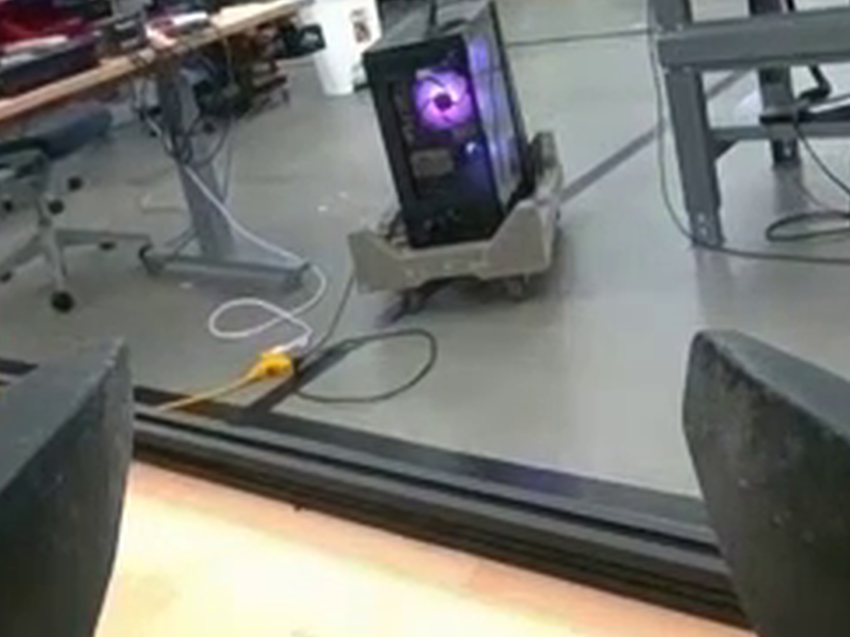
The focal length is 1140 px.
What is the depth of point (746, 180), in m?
2.912
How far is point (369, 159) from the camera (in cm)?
389.1
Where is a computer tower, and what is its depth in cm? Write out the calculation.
Position in the image: (442, 85)
Edge pixels: (429, 32), (477, 240)
Apparent span = sqrt((477 - 429)^2 + (240 - 32)^2) = 213 px
Actual span: about 48.6 cm
Depth = focal length * actual span / apparent span = 1140 * 48.6 / 213 = 260.1 cm
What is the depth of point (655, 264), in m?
2.581
